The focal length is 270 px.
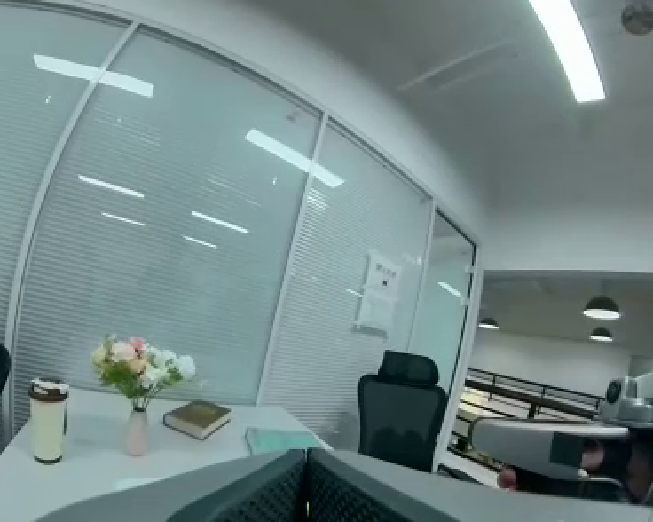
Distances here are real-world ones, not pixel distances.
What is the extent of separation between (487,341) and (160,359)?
5.74 meters

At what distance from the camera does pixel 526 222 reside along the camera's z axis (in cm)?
257.2

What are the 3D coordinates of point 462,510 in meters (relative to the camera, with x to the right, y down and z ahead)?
(0.034, 0.056, 0.043)

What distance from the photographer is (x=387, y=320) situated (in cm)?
177.3

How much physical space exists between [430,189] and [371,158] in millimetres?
620

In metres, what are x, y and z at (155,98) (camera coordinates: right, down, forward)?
(-0.740, -0.768, 1.031)

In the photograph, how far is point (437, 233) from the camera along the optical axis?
231.4 centimetres

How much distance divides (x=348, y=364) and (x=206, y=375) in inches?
33.55

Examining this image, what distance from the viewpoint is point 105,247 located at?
878mm

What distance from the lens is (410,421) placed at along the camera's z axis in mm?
1267

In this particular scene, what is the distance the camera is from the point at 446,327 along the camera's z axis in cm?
233.6

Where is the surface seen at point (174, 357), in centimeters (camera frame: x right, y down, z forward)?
(-38.9, 23.7, 59.4)

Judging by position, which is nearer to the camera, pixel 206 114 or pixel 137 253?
pixel 137 253

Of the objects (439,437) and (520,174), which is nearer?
(439,437)

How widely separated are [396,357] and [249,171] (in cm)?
125.1

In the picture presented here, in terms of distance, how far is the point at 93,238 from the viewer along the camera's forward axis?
2.790 feet

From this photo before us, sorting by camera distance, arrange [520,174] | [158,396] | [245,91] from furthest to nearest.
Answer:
[520,174], [245,91], [158,396]

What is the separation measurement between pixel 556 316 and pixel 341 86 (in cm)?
462.8

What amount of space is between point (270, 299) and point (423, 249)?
133.7 cm

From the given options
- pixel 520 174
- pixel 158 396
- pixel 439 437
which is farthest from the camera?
pixel 520 174

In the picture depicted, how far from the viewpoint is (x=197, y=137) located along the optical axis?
3.751 ft

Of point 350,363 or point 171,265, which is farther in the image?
point 350,363

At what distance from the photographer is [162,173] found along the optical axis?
103.8 cm
